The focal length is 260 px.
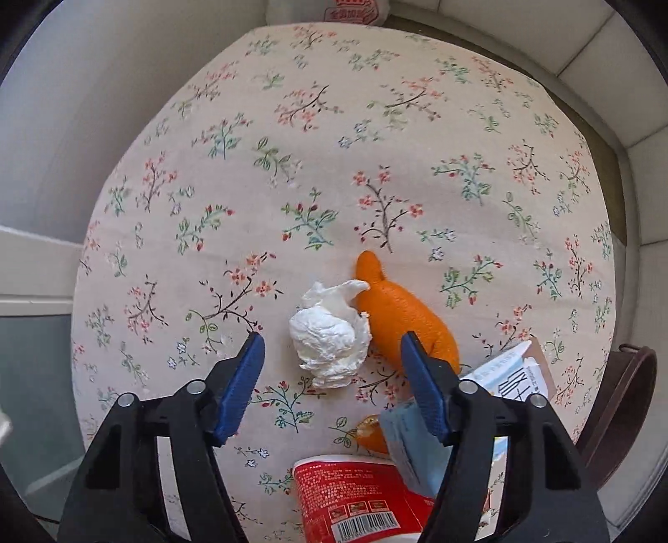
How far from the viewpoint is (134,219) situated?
0.178 metres

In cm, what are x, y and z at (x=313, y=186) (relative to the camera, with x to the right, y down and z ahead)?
(-1.5, -6.1, 17.4)

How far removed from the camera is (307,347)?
0.144 m

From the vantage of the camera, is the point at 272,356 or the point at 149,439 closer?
the point at 149,439

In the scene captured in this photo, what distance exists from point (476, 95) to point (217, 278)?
28.2 centimetres

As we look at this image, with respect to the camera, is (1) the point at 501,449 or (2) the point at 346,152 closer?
(1) the point at 501,449

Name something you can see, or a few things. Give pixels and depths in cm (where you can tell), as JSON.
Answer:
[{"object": "floral tablecloth", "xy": [292, 146], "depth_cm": 17.7}, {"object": "orange peel", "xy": [401, 318], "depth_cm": 14.7}, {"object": "brown bin", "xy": [622, 401]}, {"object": "crumpled tissue", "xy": [330, 334], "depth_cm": 14.0}]

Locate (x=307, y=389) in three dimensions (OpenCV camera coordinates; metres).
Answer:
(-0.019, 0.081, 0.166)

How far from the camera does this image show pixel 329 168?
0.175 m

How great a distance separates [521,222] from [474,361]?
118 mm

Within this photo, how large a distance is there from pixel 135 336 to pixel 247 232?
0.141 meters

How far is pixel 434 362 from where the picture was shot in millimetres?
87

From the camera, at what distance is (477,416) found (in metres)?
0.058

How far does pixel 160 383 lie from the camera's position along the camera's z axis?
0.167m

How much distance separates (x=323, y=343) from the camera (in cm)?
14.0

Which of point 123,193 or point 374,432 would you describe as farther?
point 123,193

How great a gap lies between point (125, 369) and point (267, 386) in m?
0.150

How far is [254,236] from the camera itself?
6.81 inches
